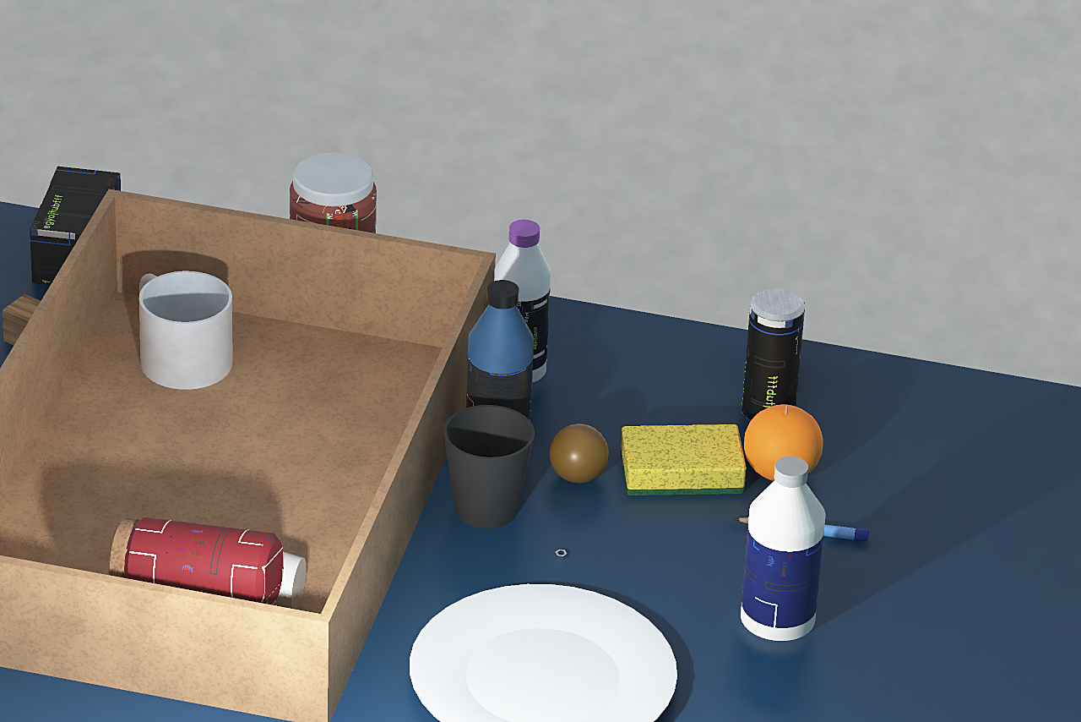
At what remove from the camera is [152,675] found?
3691 mm

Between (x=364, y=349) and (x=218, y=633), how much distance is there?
1.873ft

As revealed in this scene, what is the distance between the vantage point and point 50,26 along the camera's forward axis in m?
5.837

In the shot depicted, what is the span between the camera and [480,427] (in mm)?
3934

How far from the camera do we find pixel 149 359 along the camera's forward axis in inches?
160.51

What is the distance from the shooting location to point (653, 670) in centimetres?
374.1

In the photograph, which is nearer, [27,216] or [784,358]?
[784,358]

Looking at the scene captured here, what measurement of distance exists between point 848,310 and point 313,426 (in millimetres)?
1445

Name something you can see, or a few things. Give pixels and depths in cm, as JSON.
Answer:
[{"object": "jar", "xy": [198, 558], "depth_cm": 368.6}, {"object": "plate", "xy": [542, 659], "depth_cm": 376.0}]

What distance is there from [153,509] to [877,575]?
686 millimetres

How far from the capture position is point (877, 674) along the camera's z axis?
3.767 m

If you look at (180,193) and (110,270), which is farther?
(180,193)

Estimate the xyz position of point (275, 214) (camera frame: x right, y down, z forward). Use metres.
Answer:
(-0.350, -0.193, 5.470)

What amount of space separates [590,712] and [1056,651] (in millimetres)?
443

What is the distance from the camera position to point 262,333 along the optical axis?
163.87 inches

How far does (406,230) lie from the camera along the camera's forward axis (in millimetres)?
5450

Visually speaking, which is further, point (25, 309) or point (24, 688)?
point (25, 309)

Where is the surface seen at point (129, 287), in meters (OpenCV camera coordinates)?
(-0.417, -0.074, 4.205)
